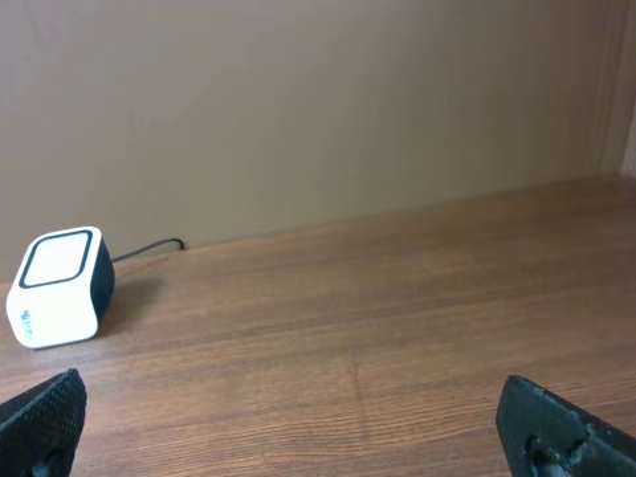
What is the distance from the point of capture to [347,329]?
0.408 m

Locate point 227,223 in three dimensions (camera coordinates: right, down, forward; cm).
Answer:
(-13.2, -2.2, 61.6)

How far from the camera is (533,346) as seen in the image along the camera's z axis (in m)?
0.360

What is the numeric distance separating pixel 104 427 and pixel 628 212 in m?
0.620

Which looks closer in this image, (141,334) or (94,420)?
(94,420)

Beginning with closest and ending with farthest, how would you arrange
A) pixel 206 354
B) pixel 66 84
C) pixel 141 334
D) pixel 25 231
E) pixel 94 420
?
pixel 94 420
pixel 206 354
pixel 141 334
pixel 66 84
pixel 25 231

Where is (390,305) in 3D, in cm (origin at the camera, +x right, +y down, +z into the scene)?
(7.1, 6.7, 43.5)

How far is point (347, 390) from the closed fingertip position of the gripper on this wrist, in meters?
0.262

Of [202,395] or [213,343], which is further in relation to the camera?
[213,343]

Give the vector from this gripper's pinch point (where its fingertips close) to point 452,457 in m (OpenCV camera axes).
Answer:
(0.091, 0.105, 0.184)

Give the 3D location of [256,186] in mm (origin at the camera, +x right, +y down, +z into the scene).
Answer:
(-87, -73, 598)

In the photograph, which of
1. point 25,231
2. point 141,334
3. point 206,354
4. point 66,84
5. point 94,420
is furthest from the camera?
point 25,231

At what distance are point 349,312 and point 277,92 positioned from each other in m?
0.297

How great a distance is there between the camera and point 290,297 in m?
0.471

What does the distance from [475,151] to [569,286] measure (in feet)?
0.843

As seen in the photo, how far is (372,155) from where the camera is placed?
1.975 ft

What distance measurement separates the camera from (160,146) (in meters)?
0.556

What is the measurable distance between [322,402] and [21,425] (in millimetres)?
283

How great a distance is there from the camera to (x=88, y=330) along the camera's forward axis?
0.441 m

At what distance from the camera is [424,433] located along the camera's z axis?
0.974 ft

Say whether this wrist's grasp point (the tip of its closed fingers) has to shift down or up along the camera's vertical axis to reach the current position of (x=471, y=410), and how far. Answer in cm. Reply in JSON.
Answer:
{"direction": "down", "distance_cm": 8.7}

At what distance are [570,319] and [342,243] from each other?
0.895 feet

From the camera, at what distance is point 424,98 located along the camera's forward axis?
57.8cm

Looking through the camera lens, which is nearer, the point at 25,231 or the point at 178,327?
the point at 178,327

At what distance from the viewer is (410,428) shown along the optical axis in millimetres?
301

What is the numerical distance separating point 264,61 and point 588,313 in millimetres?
440

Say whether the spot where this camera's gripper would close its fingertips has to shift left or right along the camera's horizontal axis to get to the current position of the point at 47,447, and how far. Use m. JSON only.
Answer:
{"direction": "left", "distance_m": 0.045}
